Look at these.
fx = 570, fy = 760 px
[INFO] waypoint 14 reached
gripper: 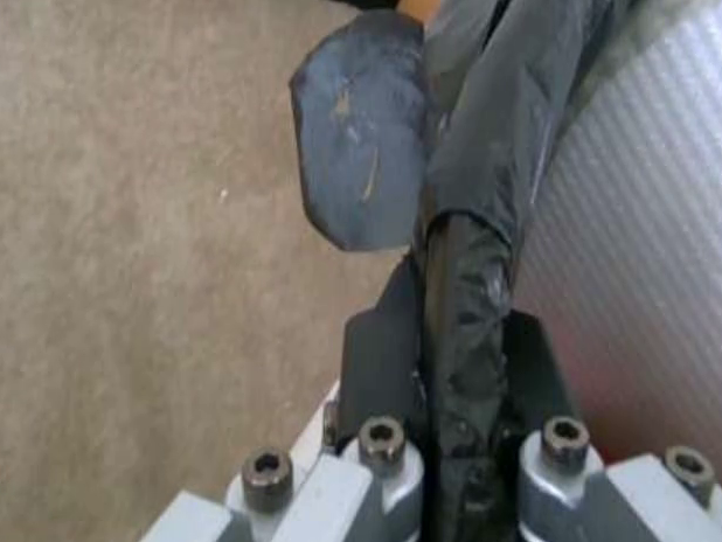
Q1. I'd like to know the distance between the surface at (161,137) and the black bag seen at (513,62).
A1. It comes to 583 millimetres.

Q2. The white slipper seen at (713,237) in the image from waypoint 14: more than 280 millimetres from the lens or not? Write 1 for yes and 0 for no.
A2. 0

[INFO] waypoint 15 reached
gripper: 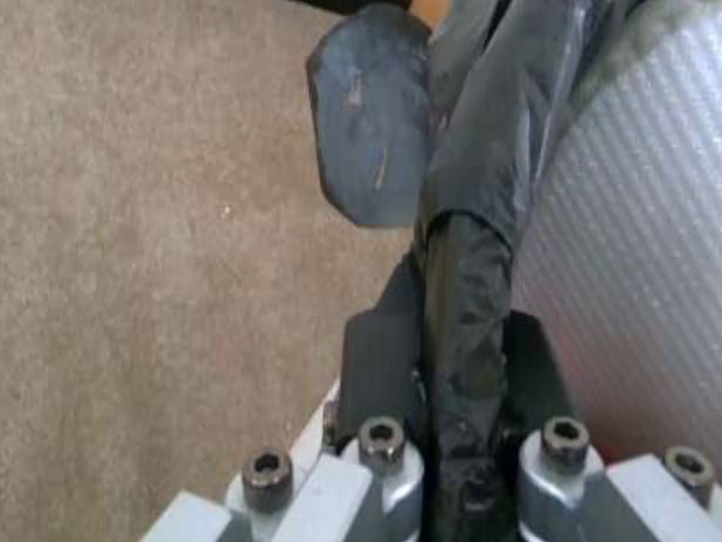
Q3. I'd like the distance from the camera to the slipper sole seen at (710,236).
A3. The camera is 136 millimetres from the slipper sole seen at (710,236).

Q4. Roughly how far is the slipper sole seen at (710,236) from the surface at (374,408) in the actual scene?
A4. Around 96 millimetres.

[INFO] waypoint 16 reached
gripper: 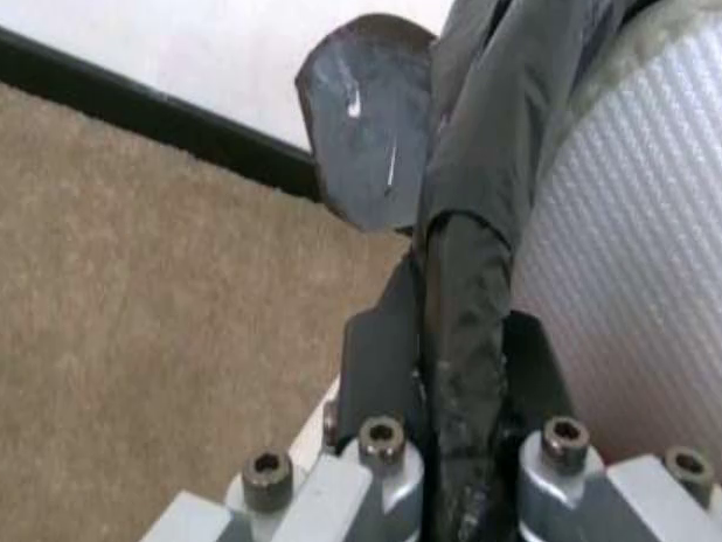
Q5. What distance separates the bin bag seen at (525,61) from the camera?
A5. 117 millimetres from the camera.

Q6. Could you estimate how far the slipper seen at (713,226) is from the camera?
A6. Roughly 139 millimetres from the viewpoint.

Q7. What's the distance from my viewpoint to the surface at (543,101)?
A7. Roughly 116 millimetres.

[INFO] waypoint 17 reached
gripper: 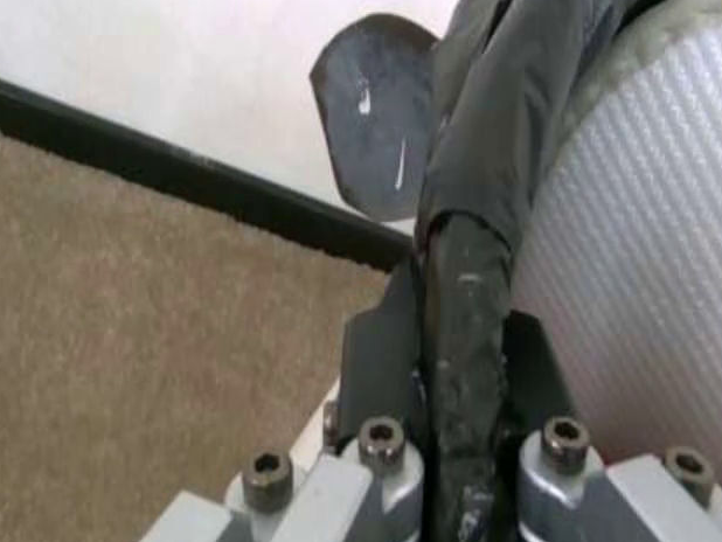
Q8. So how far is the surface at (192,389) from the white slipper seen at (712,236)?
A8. 455 millimetres or so.

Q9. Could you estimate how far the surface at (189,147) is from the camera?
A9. 553 millimetres or so.

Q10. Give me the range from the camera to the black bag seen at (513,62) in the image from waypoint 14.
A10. Around 112 millimetres.

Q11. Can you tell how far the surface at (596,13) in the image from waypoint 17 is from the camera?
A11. I'd estimate 129 millimetres.

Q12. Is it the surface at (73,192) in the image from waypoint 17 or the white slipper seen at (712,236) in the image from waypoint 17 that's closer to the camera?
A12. The white slipper seen at (712,236) in the image from waypoint 17 is closest.

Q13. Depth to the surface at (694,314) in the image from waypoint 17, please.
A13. It's roughly 161 millimetres from the lens.

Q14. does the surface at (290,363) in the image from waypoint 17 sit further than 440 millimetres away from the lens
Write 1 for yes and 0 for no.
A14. 1

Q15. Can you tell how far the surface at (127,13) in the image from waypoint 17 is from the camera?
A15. 446 millimetres from the camera.

